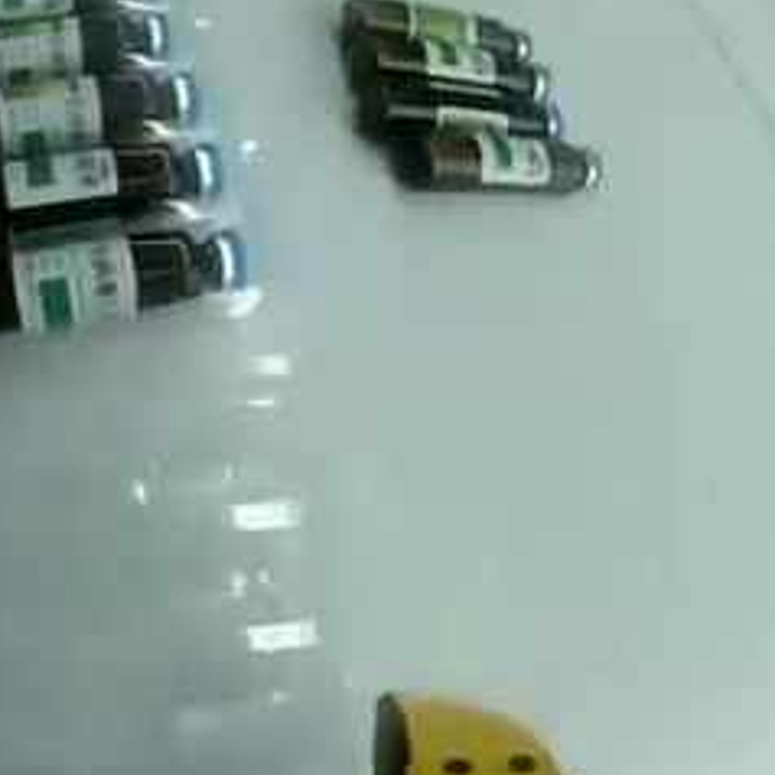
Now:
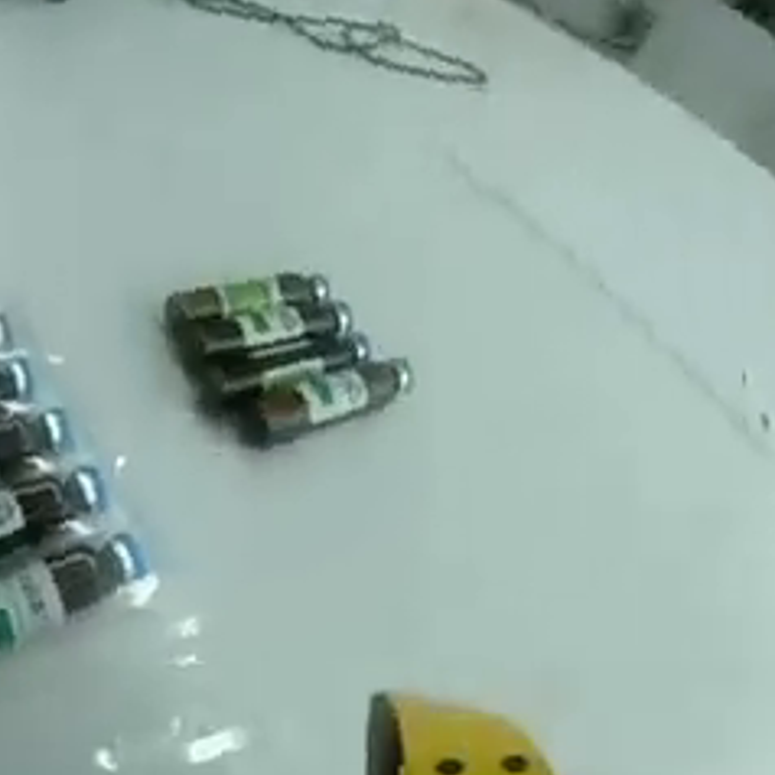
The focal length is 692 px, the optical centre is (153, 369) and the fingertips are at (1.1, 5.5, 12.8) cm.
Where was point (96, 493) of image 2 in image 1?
[212, 175]
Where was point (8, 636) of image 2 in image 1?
[63, 314]
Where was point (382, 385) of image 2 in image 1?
[568, 169]
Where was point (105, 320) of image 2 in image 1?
[270, 10]
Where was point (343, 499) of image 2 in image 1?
[494, 270]
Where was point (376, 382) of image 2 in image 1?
[561, 163]
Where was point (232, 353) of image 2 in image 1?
[409, 76]
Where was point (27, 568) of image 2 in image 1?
[105, 241]
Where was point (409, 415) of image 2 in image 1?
[586, 210]
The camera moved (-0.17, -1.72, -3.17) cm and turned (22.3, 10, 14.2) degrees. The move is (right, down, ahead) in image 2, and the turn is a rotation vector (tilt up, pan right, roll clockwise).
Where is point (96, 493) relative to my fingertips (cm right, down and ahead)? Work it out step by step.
Same point in image 1: (212, 175)
Lens distortion: too large to triangulate
Depth by eye ≈ 19.9 cm
Right of the camera = (x - centre x) * depth / focal length = (96 - 153) * 19.9 / 692 = -1.6 cm
Down from the camera = (y - centre y) * depth / focal length = (493 - 369) * 19.9 / 692 = 3.6 cm
Offset = (right, down, depth) - fingertips = (-1.6, 3.6, 19.9) - (1.1, 5.5, 12.8) = (-2.7, -1.9, 7.1) cm
Between the fingers? no
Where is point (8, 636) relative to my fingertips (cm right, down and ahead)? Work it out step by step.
Same point in image 1: (63, 314)
Lens distortion: too large to triangulate
Depth by eye ≈ 16.6 cm
Right of the camera ≈ -3.7 cm
Down from the camera ≈ 6.9 cm
Offset = (right, down, depth) - fingertips = (-3.7, 6.9, 16.6) - (1.1, 5.5, 12.8) = (-4.8, 1.4, 3.8) cm
Between the fingers? no
